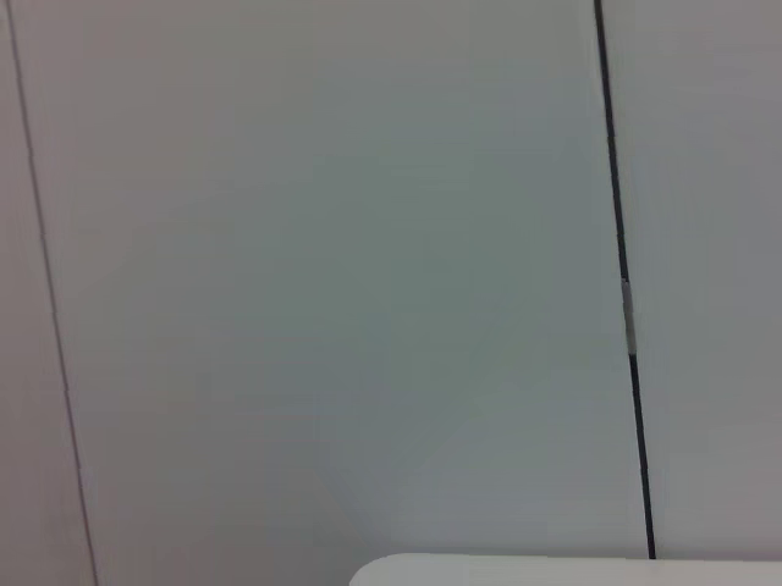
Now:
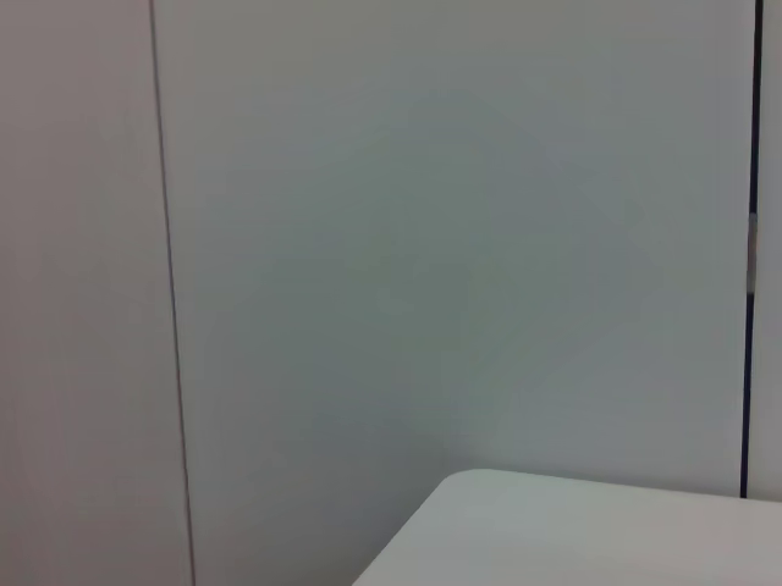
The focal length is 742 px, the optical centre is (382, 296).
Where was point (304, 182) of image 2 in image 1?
[195, 276]
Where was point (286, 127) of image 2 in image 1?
[172, 223]
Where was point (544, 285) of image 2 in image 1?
[440, 361]
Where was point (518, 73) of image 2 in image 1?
[393, 159]
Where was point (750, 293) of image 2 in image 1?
[632, 354]
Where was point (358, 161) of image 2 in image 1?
[247, 252]
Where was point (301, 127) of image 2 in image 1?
[187, 222]
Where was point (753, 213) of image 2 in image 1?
[625, 280]
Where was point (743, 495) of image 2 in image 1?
[652, 556]
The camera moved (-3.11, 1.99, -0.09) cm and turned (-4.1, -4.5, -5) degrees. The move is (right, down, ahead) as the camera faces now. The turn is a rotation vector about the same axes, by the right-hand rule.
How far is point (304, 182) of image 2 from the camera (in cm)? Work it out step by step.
Match in image 1: (195, 276)
Lens distortion: small
Corrected for the turn = (195, 276) rotated by (4.1, 4.5, 5) degrees = (260, 210)
Parallax in x = 260 − 304 = -44 px
Pixels from centre = 260 − 382 = -122 px
Depth = (focal length × move right − pixels from centre × move ahead) / parallax = (742 × (-3.11) − (-122) × (-0.09)) / (-44) = (-2307.62 − 10.98) / (-44) = -2318.6 / (-44) = 52.7 cm
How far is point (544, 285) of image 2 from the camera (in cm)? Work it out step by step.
Match in image 1: (440, 361)
Lens distortion: small
Corrected for the turn = (440, 361) rotated by (4.1, 4.5, 5) degrees = (495, 316)
Parallax in x = 495 − 544 = -49 px
Pixels from centre = 495 − 382 = 113 px
Depth = (focal length × move right − pixels from centre × move ahead) / parallax = (742 × (-3.11) − 113 × (-0.09)) / (-49) = (-2307.62 − (-10.17)) / (-49) = -2297.45 / (-49) = 46.9 cm
